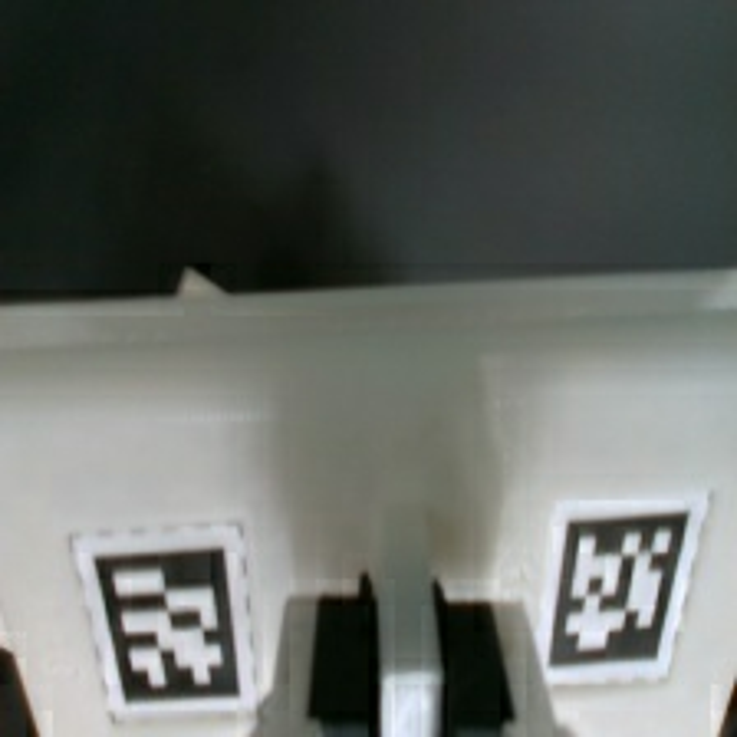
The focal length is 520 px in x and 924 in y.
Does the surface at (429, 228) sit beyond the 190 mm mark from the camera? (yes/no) yes
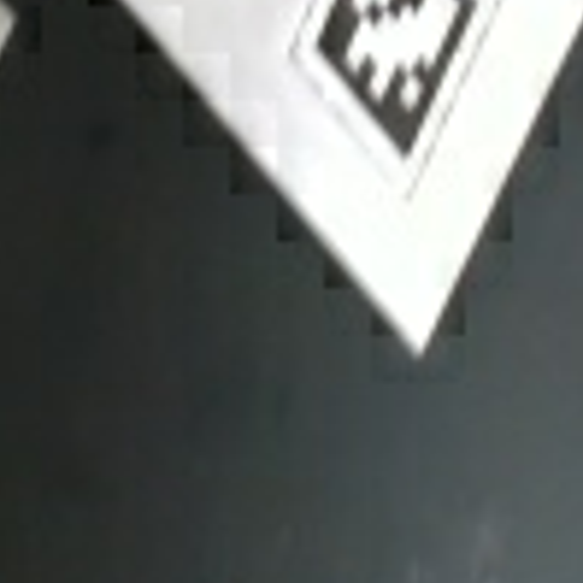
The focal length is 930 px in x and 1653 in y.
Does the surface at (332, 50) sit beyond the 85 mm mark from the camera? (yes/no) yes
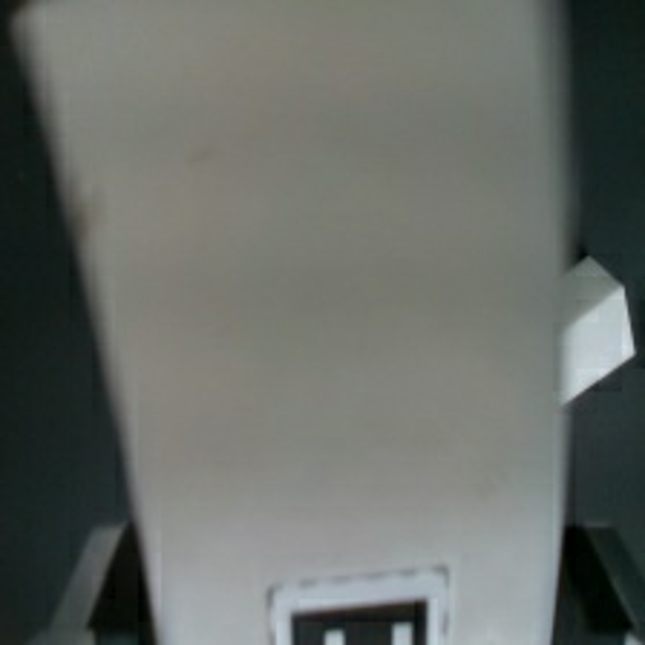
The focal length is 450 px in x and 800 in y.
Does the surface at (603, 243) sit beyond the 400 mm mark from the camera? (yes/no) no
